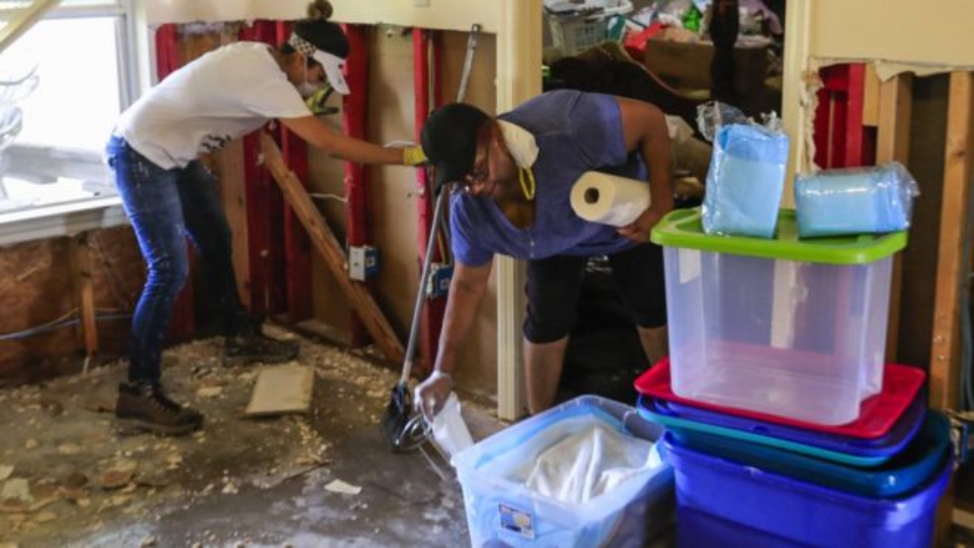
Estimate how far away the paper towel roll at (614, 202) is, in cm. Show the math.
Endpoints: (570, 192), (648, 207)
True span ~ 19.0 cm
Apparent span = sqrt((648 - 570)**2 + (207 - 192)**2) = 79 px
Focal length ~ 1100 px
Distance from the camera = focal length * true span / apparent span = 1100 * 19.0 / 79 = 264.6 cm
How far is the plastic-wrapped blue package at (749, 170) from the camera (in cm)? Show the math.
Endpoints: (736, 107), (736, 235)
True span ~ 25.3 cm
Apparent span = 235 - 107 = 128 px
Distance from the camera = focal length * true span / apparent span = 1100 * 25.3 / 128 = 217.4 cm
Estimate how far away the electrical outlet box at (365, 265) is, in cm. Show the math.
Endpoints: (363, 245), (363, 282)
True span ~ 13.6 cm
Apparent span = 282 - 245 = 37 px
Distance from the camera = focal length * true span / apparent span = 1100 * 13.6 / 37 = 404.3 cm
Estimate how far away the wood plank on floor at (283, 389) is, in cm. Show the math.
Endpoints: (252, 389), (313, 389)
True span ~ 20.9 cm
Apparent span = 313 - 252 = 61 px
Distance from the camera = focal length * true span / apparent span = 1100 * 20.9 / 61 = 376.9 cm
